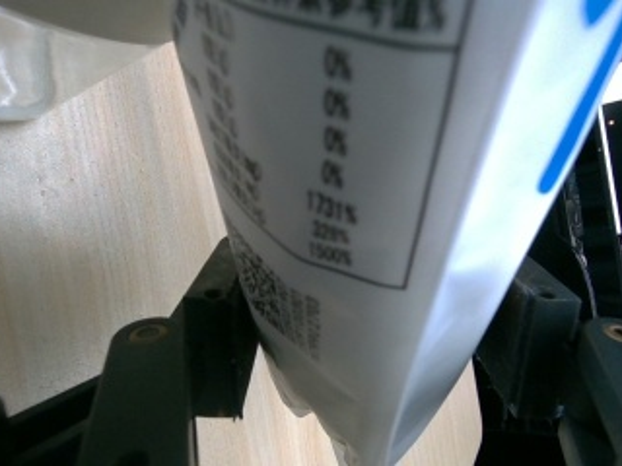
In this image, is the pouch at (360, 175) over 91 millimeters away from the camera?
No

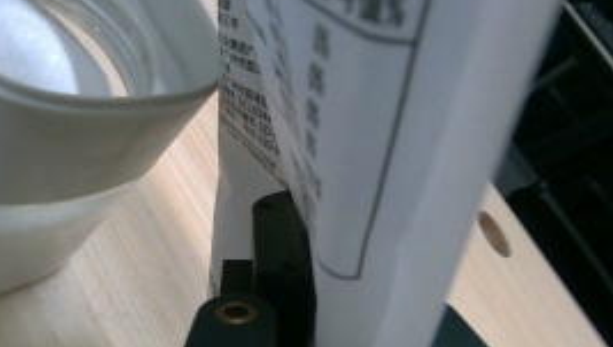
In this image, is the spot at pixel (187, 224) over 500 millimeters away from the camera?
No

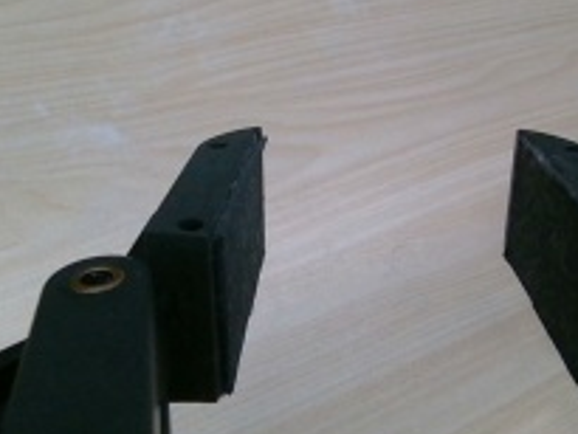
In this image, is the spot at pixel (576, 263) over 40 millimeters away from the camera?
Yes

